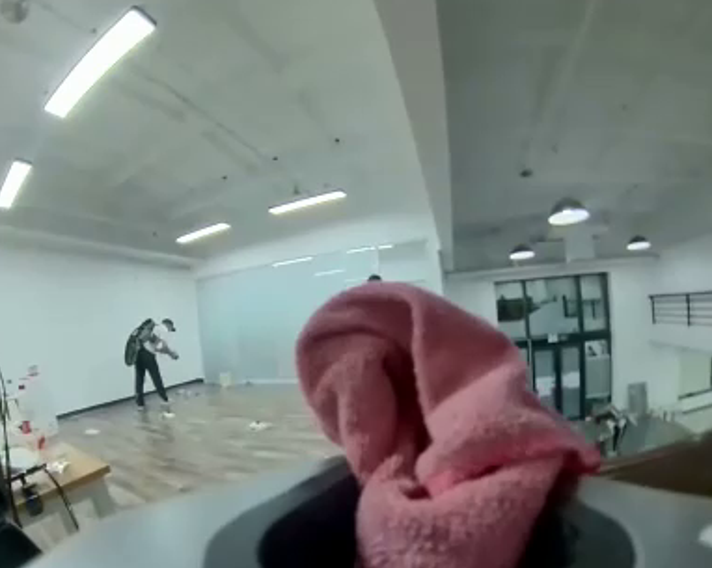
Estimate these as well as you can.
Q1. Please estimate how far pixel (612, 315) lies from pixel (258, 226). (in meters) Number only.
A1. 9.16

Q2. Please estimate how far pixel (409, 58) lies from pixel (287, 455). (in meters) Number only.
A2. 2.72

Q3. Please estimate how far pixel (589, 187) lies from pixel (187, 166). (in meters) Number only.
A3. 7.27

Q4. So which is further, pixel (258, 226) or pixel (168, 148)?
A4. pixel (258, 226)

